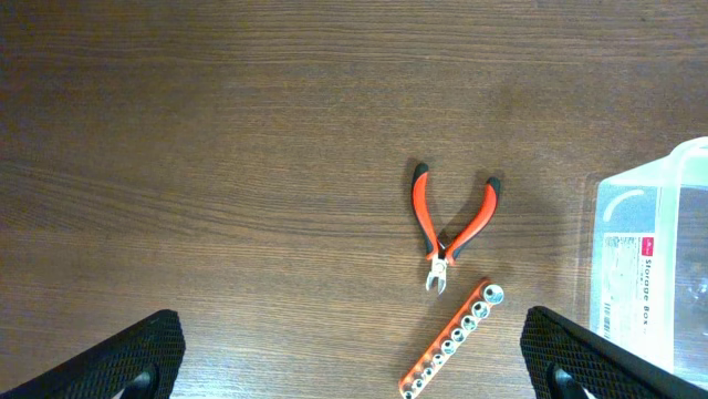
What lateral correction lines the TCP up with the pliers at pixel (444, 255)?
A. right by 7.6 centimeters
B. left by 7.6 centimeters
A.
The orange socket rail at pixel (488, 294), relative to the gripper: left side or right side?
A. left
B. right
B.
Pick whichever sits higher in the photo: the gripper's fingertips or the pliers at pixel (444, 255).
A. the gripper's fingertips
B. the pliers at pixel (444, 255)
B.
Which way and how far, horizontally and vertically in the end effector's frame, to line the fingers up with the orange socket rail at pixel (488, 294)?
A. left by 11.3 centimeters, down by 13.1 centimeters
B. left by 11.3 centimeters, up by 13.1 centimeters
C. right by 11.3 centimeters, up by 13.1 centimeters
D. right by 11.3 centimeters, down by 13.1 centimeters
D.
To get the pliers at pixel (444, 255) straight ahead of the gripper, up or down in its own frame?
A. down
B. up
A.
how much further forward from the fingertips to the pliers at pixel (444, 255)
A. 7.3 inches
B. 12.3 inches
A.
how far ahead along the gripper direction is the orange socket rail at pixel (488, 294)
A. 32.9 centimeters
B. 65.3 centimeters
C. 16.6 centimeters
C.
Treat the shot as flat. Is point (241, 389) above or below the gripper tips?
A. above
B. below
B.
